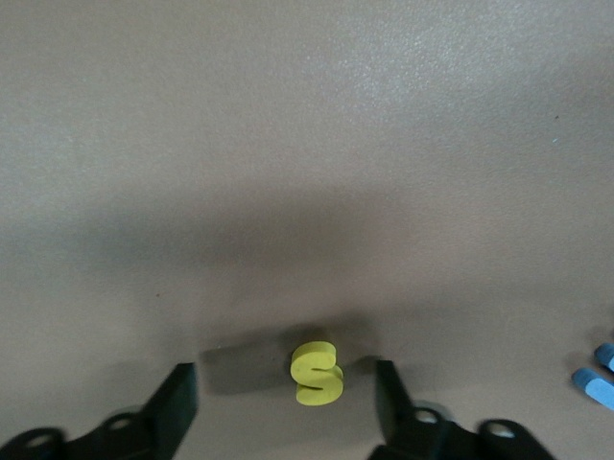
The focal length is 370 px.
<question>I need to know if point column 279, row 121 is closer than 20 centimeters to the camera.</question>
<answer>yes</answer>
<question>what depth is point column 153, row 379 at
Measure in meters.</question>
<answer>From the viewpoint of this photo, point column 153, row 379 is 0.155 meters away.</answer>
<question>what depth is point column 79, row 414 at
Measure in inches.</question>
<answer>The depth of point column 79, row 414 is 6.3 inches.</answer>
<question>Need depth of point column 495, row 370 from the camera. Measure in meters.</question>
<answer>From where the picture was taken, point column 495, row 370 is about 0.152 meters away.</answer>
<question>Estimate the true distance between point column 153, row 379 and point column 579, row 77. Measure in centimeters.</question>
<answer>The estimated distance from point column 579, row 77 to point column 153, row 379 is 19.7 centimeters.</answer>
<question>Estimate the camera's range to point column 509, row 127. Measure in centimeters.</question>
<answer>Point column 509, row 127 is at a depth of 12.9 centimeters.</answer>
